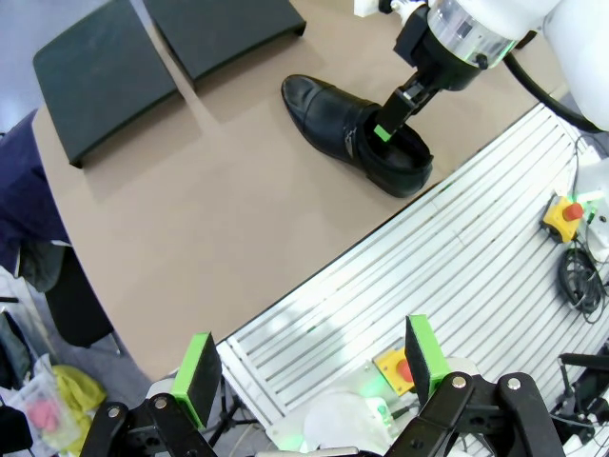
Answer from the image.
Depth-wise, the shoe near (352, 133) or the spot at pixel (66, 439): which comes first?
The shoe near (352, 133).
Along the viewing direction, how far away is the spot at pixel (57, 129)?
44.6 centimetres.
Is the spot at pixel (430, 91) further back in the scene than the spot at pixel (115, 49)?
Nope.
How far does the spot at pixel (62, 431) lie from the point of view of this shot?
108.9 centimetres.
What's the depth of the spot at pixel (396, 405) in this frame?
58.6 centimetres.
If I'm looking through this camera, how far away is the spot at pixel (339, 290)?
63.8 centimetres.
